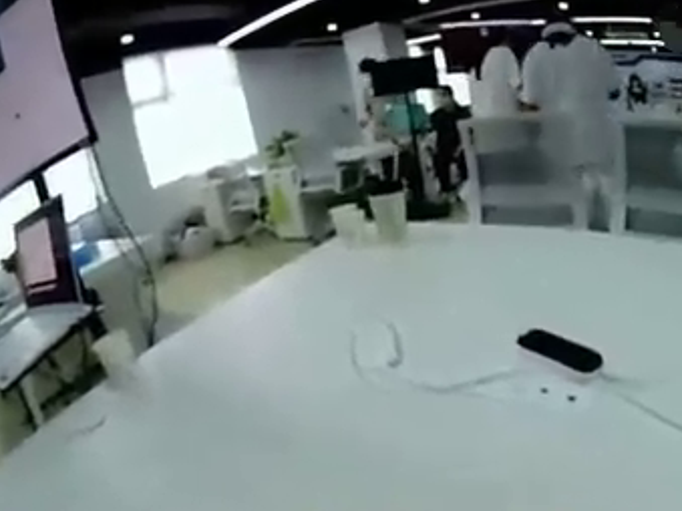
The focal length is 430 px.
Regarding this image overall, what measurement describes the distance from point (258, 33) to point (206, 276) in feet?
11.983

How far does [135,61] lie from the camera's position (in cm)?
432.6

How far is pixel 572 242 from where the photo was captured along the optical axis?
80.6 centimetres

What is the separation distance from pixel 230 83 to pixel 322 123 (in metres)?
1.560

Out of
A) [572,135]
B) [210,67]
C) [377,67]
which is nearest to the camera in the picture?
[572,135]

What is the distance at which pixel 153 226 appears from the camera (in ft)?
14.988

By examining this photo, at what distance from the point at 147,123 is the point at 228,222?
1.597m

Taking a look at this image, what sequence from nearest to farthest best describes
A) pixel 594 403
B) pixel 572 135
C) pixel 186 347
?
1. pixel 594 403
2. pixel 186 347
3. pixel 572 135

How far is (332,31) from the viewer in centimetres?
607.9

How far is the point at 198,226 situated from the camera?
15.985 ft

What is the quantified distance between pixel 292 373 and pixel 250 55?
5.675 metres

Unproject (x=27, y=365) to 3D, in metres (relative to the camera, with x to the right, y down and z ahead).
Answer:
(-0.583, 0.165, 0.608)

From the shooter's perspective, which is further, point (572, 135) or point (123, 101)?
point (123, 101)

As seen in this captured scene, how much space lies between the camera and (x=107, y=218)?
4096mm

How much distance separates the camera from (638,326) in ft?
1.551

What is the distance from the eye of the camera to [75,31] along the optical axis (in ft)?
9.923

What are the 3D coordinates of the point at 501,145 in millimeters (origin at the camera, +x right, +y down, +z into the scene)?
(631, -464, 1598)

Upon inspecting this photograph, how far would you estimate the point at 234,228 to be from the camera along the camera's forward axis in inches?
181.83

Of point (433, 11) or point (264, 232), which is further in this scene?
point (433, 11)

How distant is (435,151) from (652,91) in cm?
329.8

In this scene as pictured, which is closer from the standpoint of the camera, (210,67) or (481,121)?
(481,121)

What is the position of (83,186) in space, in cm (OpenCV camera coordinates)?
(-274.1, -86.0, 393.4)

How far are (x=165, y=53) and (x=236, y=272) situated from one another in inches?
122.95
